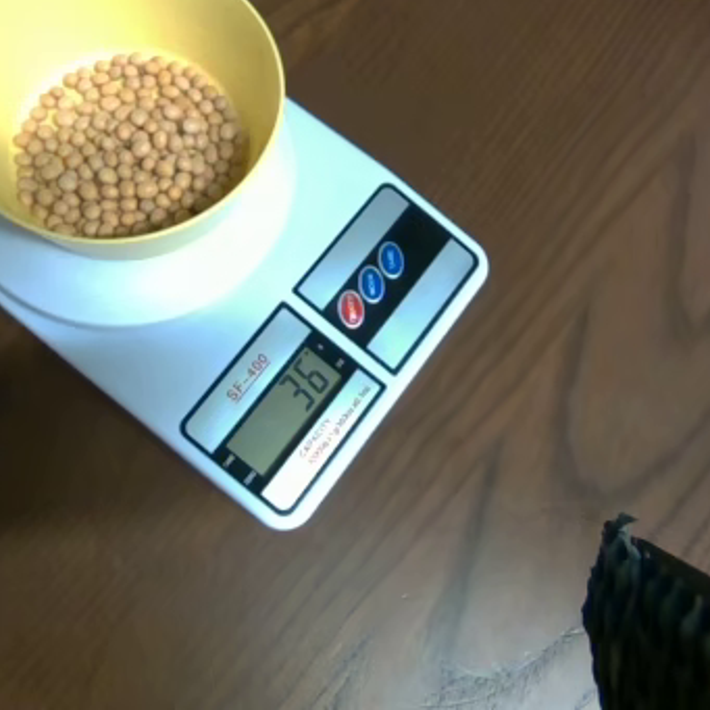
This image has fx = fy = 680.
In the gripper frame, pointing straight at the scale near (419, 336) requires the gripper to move down.
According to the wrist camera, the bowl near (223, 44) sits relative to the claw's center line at 5.8 cm up.
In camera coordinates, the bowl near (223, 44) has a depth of 26.4 cm.
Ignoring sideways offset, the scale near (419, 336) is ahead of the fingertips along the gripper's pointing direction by 18.7 cm.
